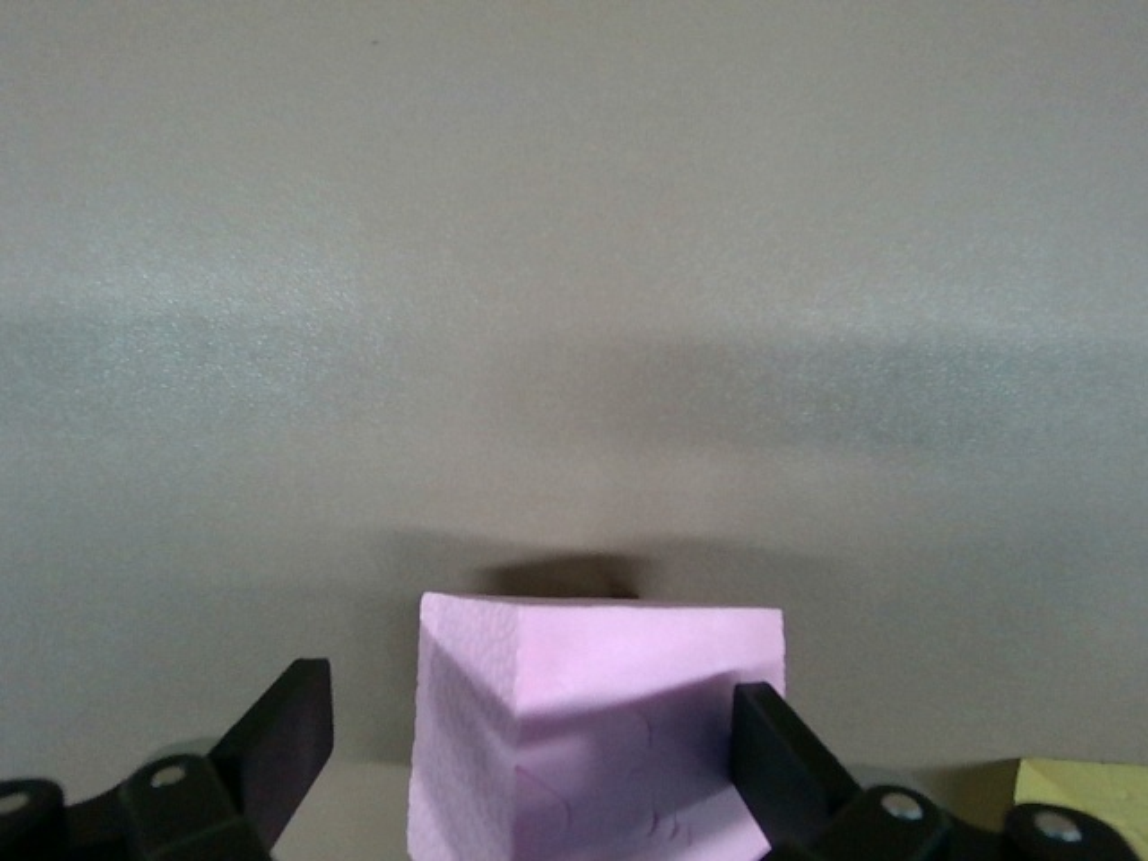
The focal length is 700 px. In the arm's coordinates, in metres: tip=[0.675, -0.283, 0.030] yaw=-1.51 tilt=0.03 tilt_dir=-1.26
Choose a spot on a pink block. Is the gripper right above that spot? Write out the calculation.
Pink block: pixel (571, 725)
Where the gripper would land: (536, 701)
Error right in the picture ≈ 0.008 m
Error up in the picture ≈ 0.012 m (as if seen from straight overhead; perspective puts the point's pixel below the landing spot)
Picture right, in the arm's axes = (cos(yaw), sin(yaw)) = (cos(-1.51), sin(-1.51)) = (0.061, -0.998)
Picture up, in the arm's axes = (-sin(yaw), cos(yaw)) = (0.998, 0.061)
Move = error right · picture right + error up · picture up = 0.008 · (0.061, -0.998) + 0.012 · (0.998, 0.061) = (0.012, -0.007) m
Target = tip + move = (0.675, -0.283) + (0.012, -0.007) = (0.687, -0.290) m
Length of the move = √(0.012² + (-0.007)²) = 0.014 m
Lined up (within 0.02 m)? 0.014 < 0.02, so yes
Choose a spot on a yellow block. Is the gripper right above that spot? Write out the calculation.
Yellow block: pixel (1109, 793)
Where the gripper would land: (536, 701)
Error right in the picture ≈ 0.162 m
Error up in the picture ≈ -0.047 m
Picture right, in the arm's axes = (cos(yaw), sin(yaw)) = (cos(-1.51), sin(-1.51)) = (0.061, -0.998)
Picture up, in the arm's axes = (-sin(yaw), cos(yaw)) = (0.998, 0.061)
Move = error right · picture right + error up · picture up = 0.162 · (0.061, -0.998) + (-0.047) · (0.998, 0.061) = (-0.037, -0.165) m
Target = tip + move = (0.675, -0.283) + (-0.037, -0.165) = (0.638, -0.448) m
Length of the move = √((-0.037)² + (-0.165)²) = 0.169 m
Lined up (within 0.02 m)? 0.169 ≥ 0.02, so no
